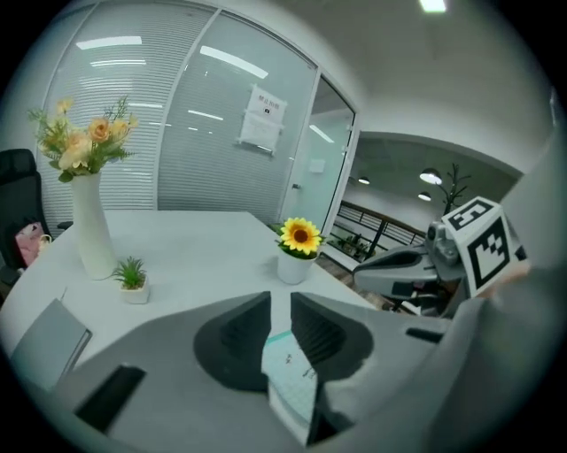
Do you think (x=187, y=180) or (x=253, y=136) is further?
(x=253, y=136)

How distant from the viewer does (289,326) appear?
23.5 centimetres

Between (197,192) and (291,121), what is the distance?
1015 mm

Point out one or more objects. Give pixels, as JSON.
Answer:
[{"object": "pouch", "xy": [293, 379]}]

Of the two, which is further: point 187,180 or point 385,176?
point 385,176

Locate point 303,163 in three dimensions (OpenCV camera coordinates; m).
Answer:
(0.382, -1.098, 2.162)

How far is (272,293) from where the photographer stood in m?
0.313

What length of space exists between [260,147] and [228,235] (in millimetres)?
810

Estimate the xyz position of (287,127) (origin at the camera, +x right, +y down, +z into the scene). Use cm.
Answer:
(5.6, -88.7, 103.6)

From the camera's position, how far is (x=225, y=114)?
72.4cm

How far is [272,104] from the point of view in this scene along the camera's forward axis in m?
0.859

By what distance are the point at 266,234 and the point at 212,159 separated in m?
0.680

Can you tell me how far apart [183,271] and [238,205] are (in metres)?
0.862

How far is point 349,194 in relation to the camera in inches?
146.99

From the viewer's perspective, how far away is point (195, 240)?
0.440 meters

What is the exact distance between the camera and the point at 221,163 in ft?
2.848

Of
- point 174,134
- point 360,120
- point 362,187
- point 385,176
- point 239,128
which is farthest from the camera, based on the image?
point 362,187

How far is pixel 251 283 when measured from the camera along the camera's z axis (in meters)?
0.328
